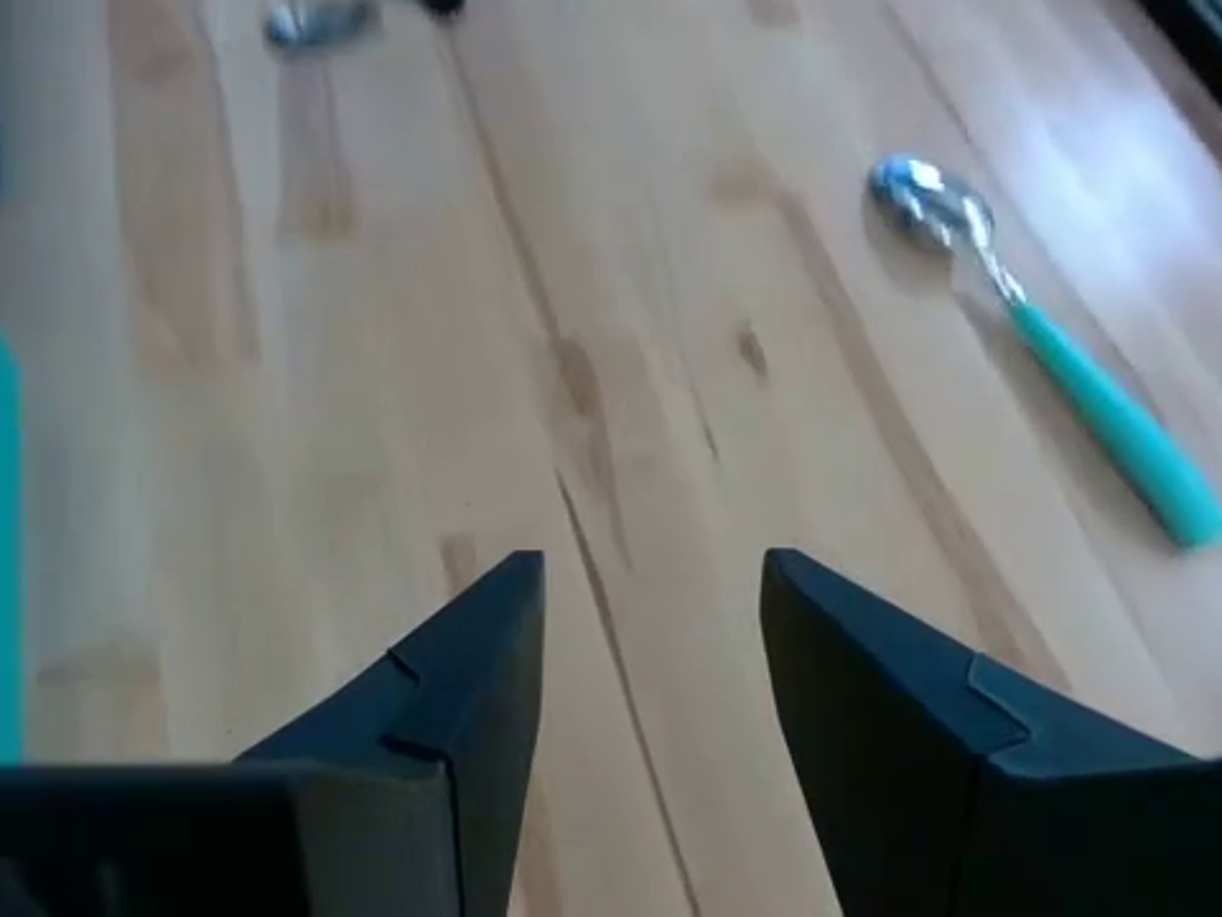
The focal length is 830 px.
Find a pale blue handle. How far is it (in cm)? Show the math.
Location: (1167, 480)
Opposite edges: (1033, 306), (1216, 542)
Apparent span = √((1216 − 1033)² + (542 − 306)²) = 299 px
Actual span ≈ 10.4 cm
Distance = focal length × actual span / apparent span = 830 × 10.4 / 299 = 28.9 cm
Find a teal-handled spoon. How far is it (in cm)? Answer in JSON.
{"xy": [935, 207], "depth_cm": 33.6}
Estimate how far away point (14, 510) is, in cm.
25.3
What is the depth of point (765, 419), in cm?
29.8
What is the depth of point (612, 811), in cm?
23.9
